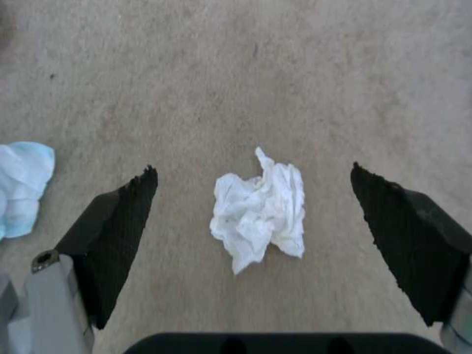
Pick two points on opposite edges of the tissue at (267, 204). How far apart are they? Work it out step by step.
Real size ~ 11.1 cm
Edges: (210, 220), (304, 195)
Size in pixels = sqrt((304 - 210)**2 + (220 - 195)**2) = 97 px
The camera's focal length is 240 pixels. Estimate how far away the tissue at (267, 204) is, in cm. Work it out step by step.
Distance from the camera = focal length * real size / size in pixels = 240 * 11.1 / 97 = 27.5 cm
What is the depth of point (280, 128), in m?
0.32
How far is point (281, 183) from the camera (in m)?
0.28
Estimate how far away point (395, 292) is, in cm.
25.7
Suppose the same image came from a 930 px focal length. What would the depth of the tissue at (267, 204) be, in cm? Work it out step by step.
Distance from the camera = focal length * real size / size in pixels = 930 * 11.1 / 97 = 106.4 cm
